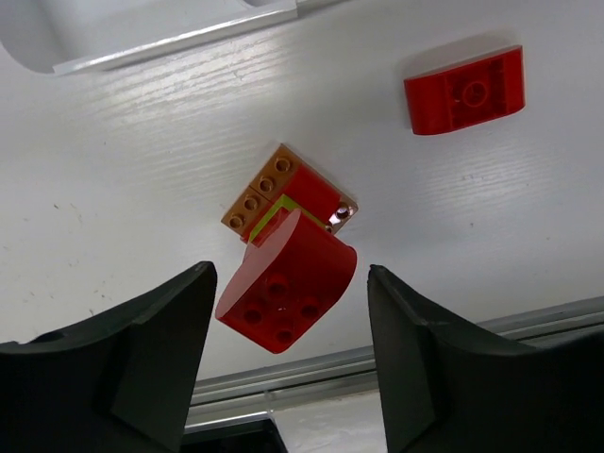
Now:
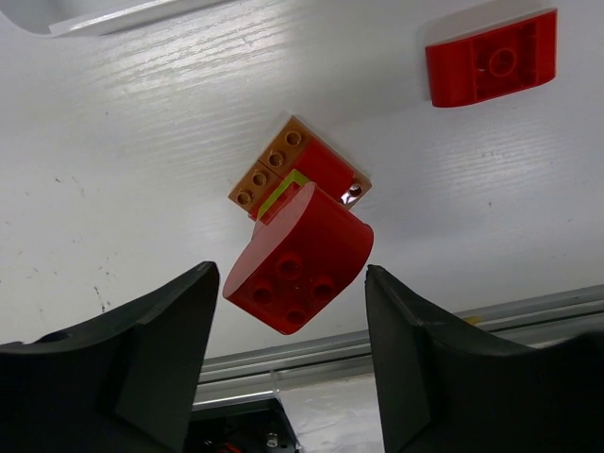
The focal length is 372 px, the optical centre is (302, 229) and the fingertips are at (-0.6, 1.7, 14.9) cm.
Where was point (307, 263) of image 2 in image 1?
[294, 284]
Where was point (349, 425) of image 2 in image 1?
[343, 444]
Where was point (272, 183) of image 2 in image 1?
[263, 207]
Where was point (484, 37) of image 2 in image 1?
[456, 72]
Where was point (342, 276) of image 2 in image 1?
[327, 296]
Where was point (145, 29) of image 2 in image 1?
[143, 66]
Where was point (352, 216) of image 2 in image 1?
[336, 240]
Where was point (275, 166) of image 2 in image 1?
[265, 191]
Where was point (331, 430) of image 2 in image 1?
[326, 450]
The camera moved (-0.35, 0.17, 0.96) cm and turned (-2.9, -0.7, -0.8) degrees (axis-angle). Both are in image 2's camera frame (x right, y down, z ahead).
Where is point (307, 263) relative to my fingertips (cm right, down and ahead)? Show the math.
Match in image 1: (294, 284)
Lens distortion: small
With the camera's turn undone = (294, 284) rotated by (2.9, 0.7, 0.8) degrees = (298, 265)
Disparity in x = 298 − 307 = -9 px, too small to triangulate
Estimated depth ≈ 13.5 cm
Right of the camera = (x − centre x) × depth / focal length = (307 − 302) × 13.5 / 372 = 0.2 cm
Down from the camera = (y − centre y) × depth / focal length = (263 − 229) × 13.5 / 372 = 1.2 cm
From the fingertips = (right, down, depth) − fingertips = (0.2, 1.2, 13.5) − (-0.6, 1.7, 14.9) = (0.8, -0.5, -1.4) cm
Is that point where the fingertips would close? maybe
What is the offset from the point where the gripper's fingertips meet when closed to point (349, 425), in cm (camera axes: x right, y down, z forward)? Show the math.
Match in image 1: (343, 444)
Lens distortion: small
With the camera's turn undone = (343, 444) rotated by (2.9, 0.7, 0.8) degrees = (344, 420)
Disparity in x = 344 − 349 = -5 px, too small to triangulate
Estimated depth ≈ 33.7 cm
Right of the camera ≈ 4.4 cm
Down from the camera ≈ 17.9 cm
From the fingertips = (right, down, depth) − fingertips = (4.4, 17.9, 33.7) − (-0.6, 1.7, 14.9) = (5.0, 16.2, 18.8) cm
Is that point where the fingertips would close? no
